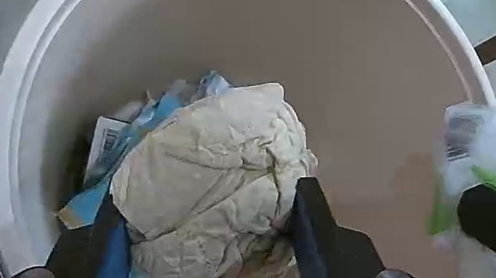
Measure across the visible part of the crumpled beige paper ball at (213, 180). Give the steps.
Physical span ≈ 4.1 cm
Edges: (187, 105), (246, 275)
Span in pixels = √((246 - 187)² + (275 - 105)²) = 180 px
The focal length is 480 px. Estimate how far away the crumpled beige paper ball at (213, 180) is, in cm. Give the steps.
Depth = focal length · physical span / span in pixels = 480 · 4.1 / 180 = 10.9 cm
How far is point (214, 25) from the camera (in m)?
0.324
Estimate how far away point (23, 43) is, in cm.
17.5
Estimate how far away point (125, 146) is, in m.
0.347
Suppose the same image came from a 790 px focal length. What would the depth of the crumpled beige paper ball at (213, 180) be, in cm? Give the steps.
Depth = focal length · physical span / span in pixels = 790 · 4.1 / 180 = 18.0 cm
